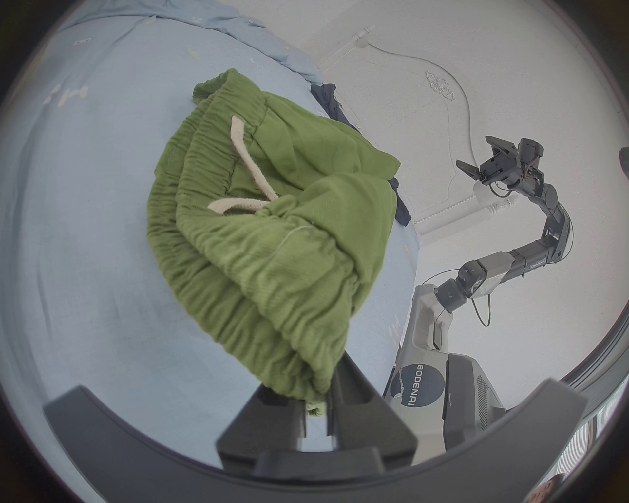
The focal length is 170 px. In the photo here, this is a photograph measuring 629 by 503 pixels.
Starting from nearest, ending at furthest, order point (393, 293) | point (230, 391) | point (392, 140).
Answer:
point (230, 391)
point (393, 293)
point (392, 140)

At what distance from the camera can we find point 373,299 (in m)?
0.214

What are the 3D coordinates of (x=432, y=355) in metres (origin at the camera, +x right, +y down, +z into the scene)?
(0.193, 0.169, 0.216)

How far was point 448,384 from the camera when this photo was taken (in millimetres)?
152

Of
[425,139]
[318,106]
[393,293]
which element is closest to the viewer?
[393,293]

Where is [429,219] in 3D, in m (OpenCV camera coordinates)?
(0.606, -0.174, 0.786)

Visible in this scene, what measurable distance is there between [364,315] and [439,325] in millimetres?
336

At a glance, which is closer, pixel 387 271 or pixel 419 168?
pixel 387 271

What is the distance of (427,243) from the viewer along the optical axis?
81.9 cm

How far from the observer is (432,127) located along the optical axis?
0.639 metres

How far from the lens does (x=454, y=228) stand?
0.715m

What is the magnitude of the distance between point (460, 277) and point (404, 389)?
0.365 metres

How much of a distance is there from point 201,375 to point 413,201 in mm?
1006

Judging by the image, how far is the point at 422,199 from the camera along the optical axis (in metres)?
0.780

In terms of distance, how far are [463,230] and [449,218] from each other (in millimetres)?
95

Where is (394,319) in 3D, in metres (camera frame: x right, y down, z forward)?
(0.126, 0.106, 0.243)

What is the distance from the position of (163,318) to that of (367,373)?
0.183 metres

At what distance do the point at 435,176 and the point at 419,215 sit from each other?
0.225 m

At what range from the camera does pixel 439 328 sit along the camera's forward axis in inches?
13.44

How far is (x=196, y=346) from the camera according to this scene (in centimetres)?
7.0

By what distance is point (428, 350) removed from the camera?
231 millimetres

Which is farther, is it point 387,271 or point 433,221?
point 433,221

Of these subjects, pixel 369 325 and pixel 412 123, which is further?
pixel 412 123
